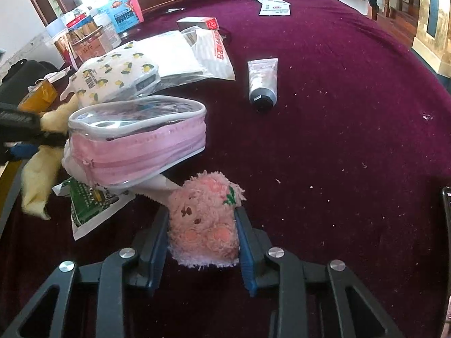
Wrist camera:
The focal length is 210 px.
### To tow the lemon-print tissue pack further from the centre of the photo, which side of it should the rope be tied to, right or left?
left

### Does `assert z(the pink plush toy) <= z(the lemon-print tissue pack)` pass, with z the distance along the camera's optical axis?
yes

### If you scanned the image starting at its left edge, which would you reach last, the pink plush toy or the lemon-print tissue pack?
the pink plush toy

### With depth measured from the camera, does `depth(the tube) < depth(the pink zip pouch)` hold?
no

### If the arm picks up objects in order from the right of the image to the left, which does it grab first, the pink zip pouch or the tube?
the tube

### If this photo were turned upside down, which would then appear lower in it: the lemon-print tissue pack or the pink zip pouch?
the lemon-print tissue pack

